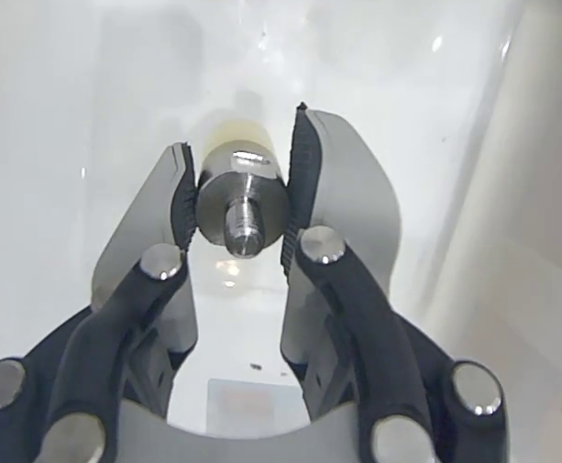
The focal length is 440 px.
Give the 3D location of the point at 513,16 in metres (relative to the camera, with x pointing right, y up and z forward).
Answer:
(0.099, 0.090, 0.174)

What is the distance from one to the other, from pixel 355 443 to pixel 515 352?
5.43 inches

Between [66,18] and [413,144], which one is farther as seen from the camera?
[413,144]

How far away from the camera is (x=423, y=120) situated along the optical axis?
0.19 m

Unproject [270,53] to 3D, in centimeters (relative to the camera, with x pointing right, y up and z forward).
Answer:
(-0.5, 7.2, 17.0)

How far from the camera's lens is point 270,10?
16.3cm

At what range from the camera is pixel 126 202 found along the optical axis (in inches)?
7.54

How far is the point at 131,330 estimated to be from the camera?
79 millimetres

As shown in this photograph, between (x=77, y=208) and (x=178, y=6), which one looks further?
(x=77, y=208)

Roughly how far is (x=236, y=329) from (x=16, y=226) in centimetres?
11.3

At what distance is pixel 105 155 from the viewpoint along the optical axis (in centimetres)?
18.1

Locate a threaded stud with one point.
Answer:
(241,204)

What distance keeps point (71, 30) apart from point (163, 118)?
0.05 m

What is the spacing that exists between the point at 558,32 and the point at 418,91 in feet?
0.19

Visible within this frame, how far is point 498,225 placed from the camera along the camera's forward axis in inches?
7.62

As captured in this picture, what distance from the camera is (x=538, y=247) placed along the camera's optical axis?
0.554ft

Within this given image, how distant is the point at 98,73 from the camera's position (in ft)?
0.54

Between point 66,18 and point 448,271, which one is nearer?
point 66,18
